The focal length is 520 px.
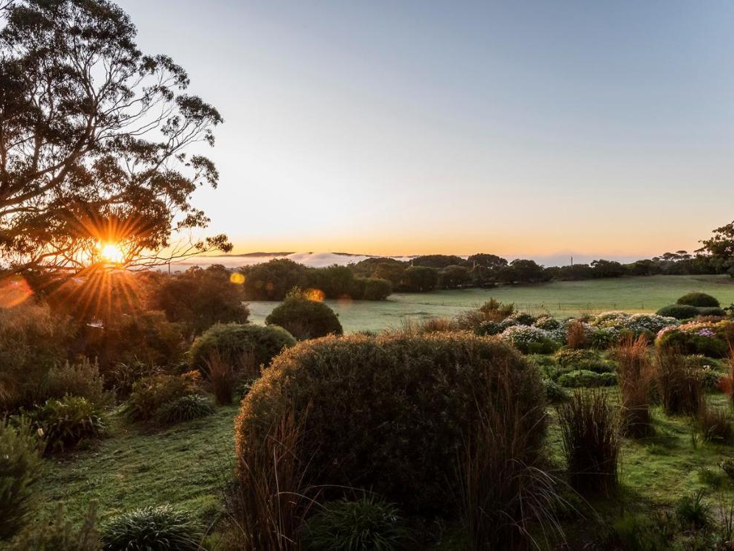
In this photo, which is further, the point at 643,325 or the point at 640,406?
the point at 643,325

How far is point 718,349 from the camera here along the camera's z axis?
412 inches

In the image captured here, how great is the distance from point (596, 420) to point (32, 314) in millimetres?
8608

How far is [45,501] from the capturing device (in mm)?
4782

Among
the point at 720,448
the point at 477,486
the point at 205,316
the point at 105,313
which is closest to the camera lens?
the point at 477,486

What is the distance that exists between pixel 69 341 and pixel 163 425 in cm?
591

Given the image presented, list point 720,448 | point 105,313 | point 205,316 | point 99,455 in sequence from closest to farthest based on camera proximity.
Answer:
1. point 720,448
2. point 99,455
3. point 105,313
4. point 205,316

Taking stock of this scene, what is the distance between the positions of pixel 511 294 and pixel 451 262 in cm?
1112

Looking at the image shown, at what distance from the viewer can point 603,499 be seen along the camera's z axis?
12.7ft

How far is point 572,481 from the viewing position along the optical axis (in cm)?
402

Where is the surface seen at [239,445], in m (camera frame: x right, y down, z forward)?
(-0.97, 1.30, 4.07)

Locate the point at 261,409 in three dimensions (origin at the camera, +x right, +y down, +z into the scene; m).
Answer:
(-0.80, 1.03, 4.06)

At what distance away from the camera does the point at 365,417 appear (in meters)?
3.95

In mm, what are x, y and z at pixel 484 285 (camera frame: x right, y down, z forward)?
(9062, 741, 39500)

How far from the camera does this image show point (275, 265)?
1381 inches

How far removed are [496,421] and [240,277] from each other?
20.4 metres

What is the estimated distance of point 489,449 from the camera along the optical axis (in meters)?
3.12

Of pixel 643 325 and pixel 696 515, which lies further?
pixel 643 325

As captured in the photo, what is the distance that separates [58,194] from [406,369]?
49.7 feet

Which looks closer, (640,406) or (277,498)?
(277,498)

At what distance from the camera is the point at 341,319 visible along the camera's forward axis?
2450cm

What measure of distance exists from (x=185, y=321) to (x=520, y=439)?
1454 cm

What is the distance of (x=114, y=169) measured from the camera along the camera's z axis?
17003 millimetres
